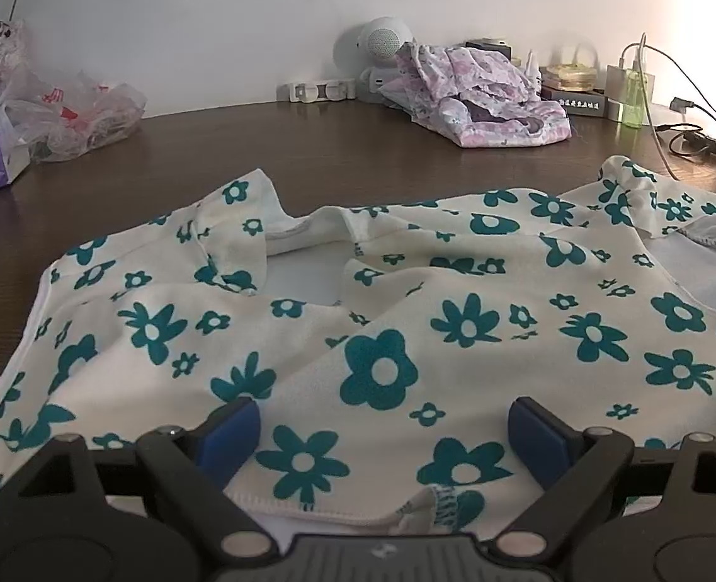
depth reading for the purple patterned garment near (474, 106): 48.3 cm.
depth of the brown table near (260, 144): 48.6 cm.
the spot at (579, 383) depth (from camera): 15.9 cm.
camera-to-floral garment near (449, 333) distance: 18.4 cm.
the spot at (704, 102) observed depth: 67.8 cm.
